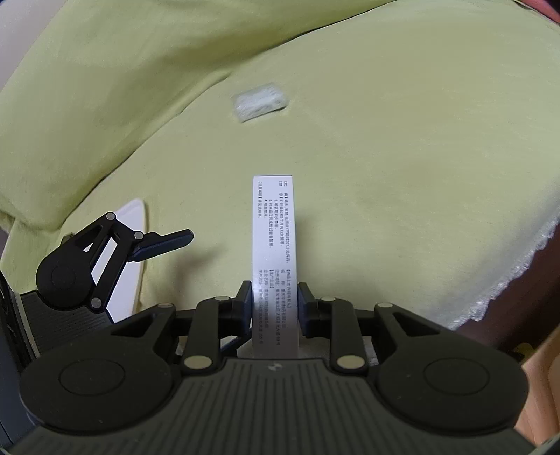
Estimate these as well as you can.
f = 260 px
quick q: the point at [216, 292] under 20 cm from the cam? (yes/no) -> no
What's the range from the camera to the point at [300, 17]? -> 46.2 cm
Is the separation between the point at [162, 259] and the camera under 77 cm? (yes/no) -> yes
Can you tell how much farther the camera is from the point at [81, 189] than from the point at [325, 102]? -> 20.6 cm
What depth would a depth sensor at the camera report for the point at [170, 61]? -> 45.1 cm
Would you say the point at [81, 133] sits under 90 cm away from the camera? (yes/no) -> yes
